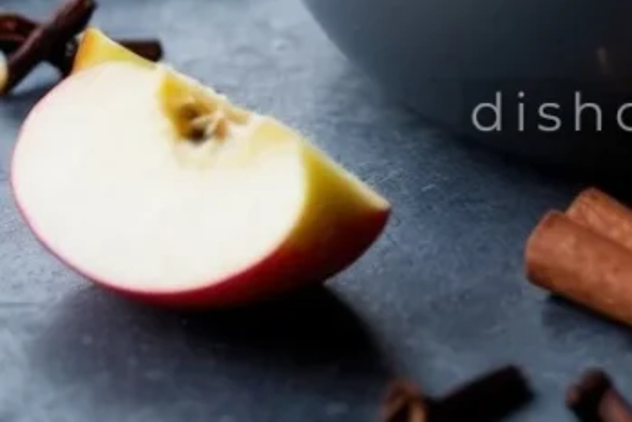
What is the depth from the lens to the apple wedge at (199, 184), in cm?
85.4
